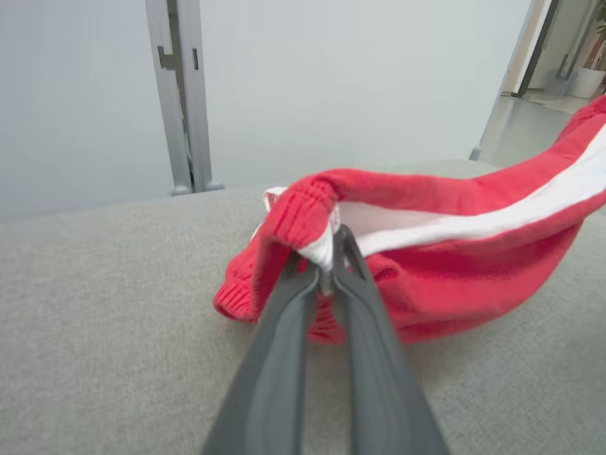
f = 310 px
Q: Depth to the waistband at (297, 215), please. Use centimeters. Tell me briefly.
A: The waistband at (297, 215) is at a depth of 8.4 cm.
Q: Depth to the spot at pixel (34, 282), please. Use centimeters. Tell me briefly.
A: The spot at pixel (34, 282) is at a depth of 23.5 cm.
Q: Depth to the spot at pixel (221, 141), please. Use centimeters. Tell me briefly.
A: The spot at pixel (221, 141) is at a depth of 64.5 cm.
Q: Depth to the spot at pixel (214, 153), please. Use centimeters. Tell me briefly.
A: The spot at pixel (214, 153) is at a depth of 65.3 cm.
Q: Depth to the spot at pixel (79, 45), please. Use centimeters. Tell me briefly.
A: The spot at pixel (79, 45) is at a depth of 45.9 cm.
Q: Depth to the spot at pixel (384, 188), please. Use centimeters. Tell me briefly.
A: The spot at pixel (384, 188) is at a depth of 10.9 cm.
